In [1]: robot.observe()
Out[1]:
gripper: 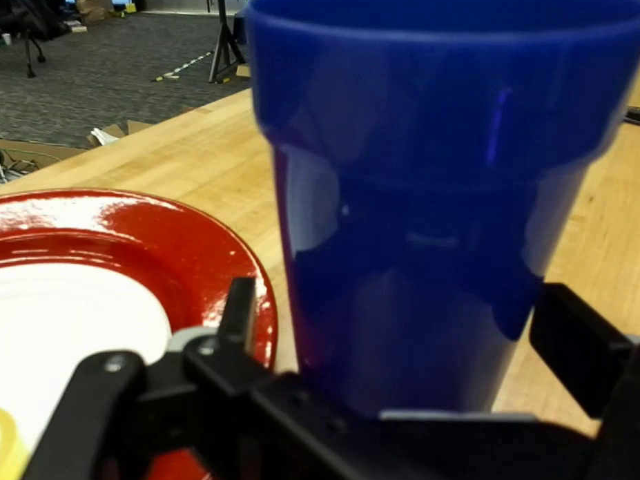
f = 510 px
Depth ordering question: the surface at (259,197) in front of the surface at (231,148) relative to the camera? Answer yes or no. yes
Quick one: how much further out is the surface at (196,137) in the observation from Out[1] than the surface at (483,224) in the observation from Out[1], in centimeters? ~34.6 centimeters
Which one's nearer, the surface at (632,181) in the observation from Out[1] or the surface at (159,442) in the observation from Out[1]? the surface at (159,442) in the observation from Out[1]
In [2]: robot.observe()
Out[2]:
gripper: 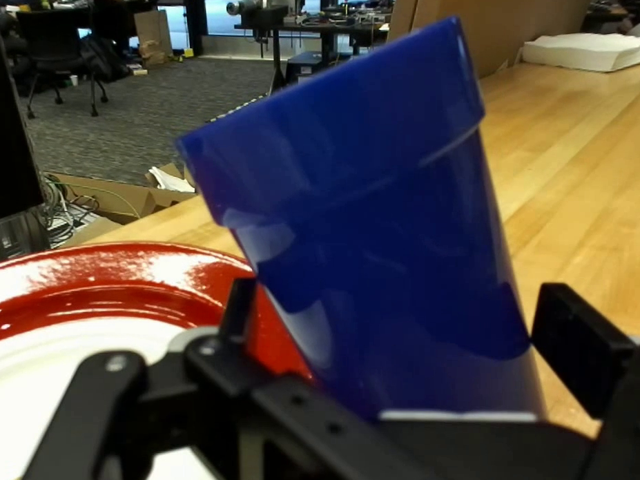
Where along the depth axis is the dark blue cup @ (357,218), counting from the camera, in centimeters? ~11.1 centimeters
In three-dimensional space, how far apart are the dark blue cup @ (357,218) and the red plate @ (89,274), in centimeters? ~22.1 centimeters
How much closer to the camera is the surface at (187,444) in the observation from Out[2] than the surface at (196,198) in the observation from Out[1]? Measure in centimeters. 23.5 centimeters
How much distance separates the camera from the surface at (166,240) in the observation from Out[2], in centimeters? ~37.3 centimeters
